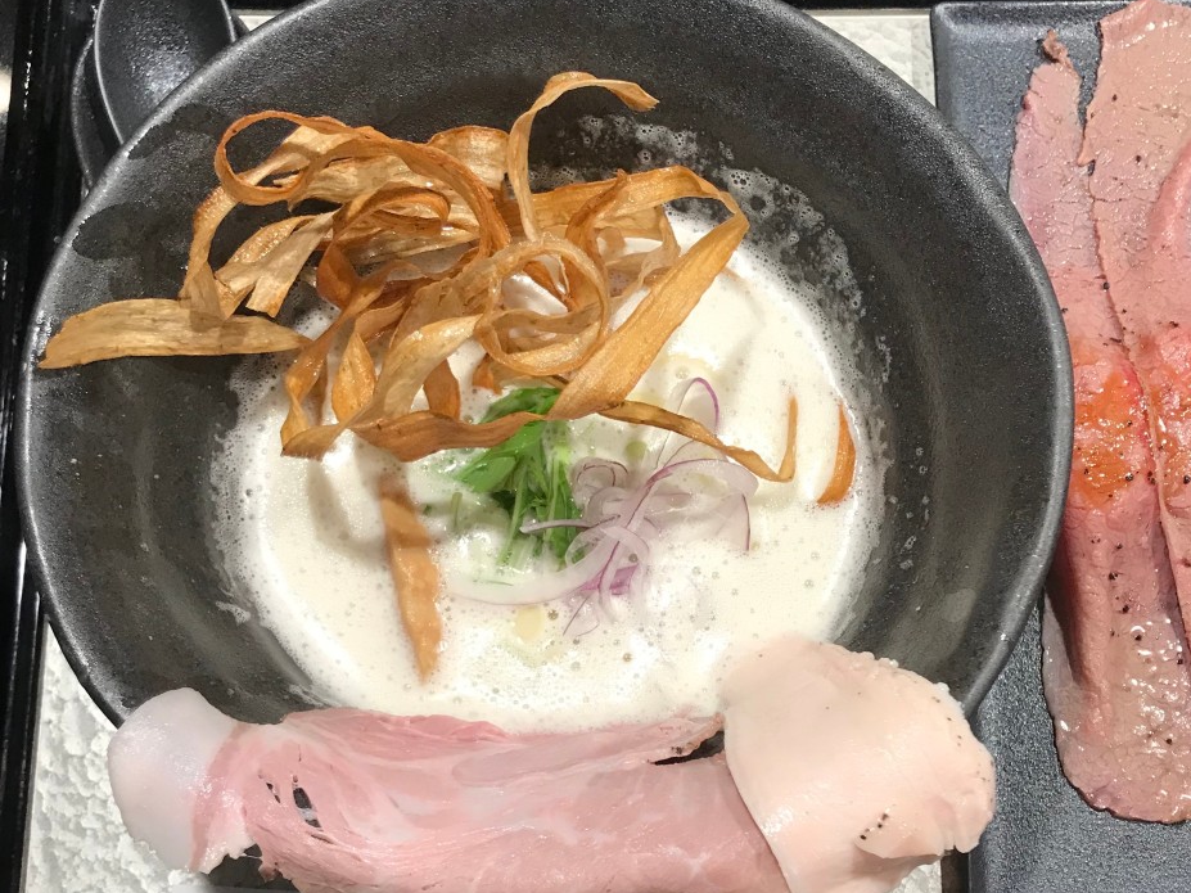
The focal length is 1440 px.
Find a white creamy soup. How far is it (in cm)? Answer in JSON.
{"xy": [531, 649], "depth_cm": 32.5}
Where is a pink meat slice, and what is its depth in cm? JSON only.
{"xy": [1102, 512], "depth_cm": 33.9}
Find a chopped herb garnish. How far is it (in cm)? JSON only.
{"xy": [528, 474], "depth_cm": 32.2}
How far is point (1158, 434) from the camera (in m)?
0.345
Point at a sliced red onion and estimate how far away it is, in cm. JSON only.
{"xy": [631, 519], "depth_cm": 32.5}
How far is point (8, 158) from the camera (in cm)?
36.5
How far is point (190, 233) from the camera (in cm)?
29.6
